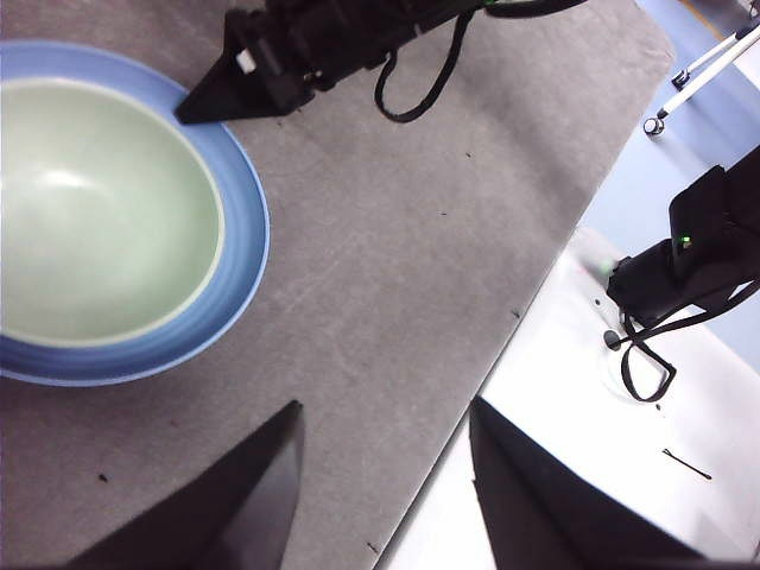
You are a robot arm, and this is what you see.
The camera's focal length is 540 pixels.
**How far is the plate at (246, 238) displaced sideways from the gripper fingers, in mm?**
left 88

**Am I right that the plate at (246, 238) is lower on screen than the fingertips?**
no

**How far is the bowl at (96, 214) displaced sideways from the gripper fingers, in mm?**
left 171

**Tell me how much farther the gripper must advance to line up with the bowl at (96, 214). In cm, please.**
20.5

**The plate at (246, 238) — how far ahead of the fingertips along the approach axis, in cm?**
21.5

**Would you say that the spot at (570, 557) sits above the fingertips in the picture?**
no

